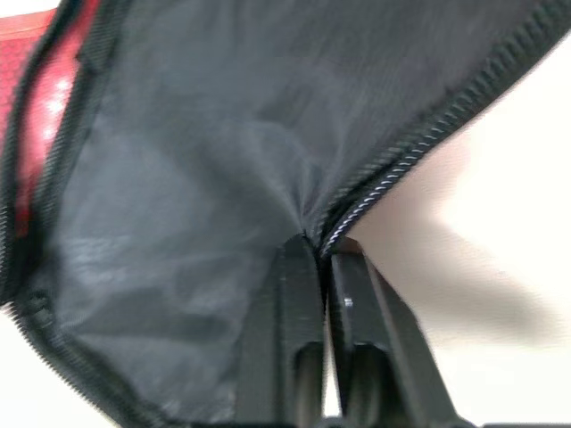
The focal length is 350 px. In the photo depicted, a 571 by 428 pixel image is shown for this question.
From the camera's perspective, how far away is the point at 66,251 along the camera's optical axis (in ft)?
0.416

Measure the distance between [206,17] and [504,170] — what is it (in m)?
0.109

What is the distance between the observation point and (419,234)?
11.2 cm

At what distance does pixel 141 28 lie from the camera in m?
0.122

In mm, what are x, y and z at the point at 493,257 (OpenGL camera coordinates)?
(67, -14, -110)

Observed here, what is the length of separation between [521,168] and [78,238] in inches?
6.01

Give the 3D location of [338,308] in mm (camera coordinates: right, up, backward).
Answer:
(11, -18, -68)

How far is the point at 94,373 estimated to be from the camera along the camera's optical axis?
0.122 m

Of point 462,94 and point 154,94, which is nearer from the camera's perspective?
point 462,94

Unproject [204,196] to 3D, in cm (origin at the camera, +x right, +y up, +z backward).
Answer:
(-2.5, 0.6, -11.4)

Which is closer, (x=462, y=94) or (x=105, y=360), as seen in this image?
(x=462, y=94)

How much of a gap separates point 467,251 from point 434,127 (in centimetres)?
5.4

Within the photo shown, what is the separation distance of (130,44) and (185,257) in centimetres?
7.8

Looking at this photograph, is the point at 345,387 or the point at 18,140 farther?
the point at 18,140

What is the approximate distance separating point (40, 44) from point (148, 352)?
122mm

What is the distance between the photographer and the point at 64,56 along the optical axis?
0.419 feet

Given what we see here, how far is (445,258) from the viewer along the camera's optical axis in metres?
0.111

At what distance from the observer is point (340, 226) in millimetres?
79

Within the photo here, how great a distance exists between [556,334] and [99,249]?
15.1 cm

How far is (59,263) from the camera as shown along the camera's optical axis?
127 mm

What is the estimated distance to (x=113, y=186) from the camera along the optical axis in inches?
4.85
